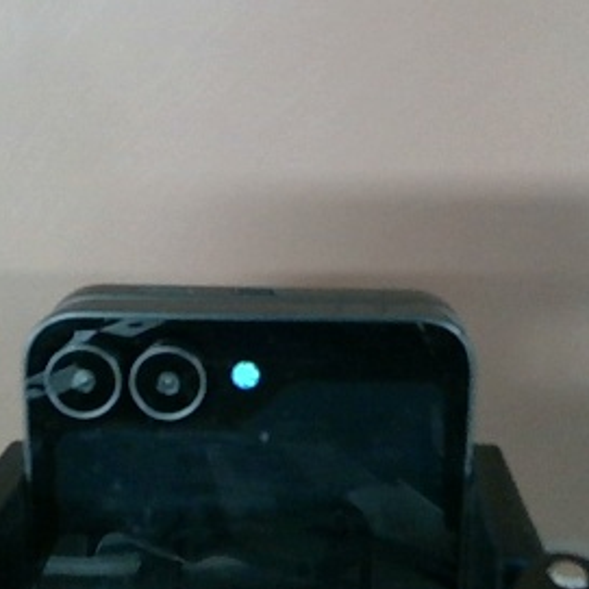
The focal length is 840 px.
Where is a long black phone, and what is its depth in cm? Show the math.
Position in the image: (251, 453)
Opposite edges: (31, 489), (464, 489)
Apparent size = 464 − 31 = 433 px
Physical size ≈ 6.9 cm
Depth = focal length × physical size ÷ apparent size = 840 × 6.9 ÷ 433 = 13.4 cm
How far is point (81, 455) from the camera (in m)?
0.13
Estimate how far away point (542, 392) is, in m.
0.22
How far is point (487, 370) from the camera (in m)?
0.22
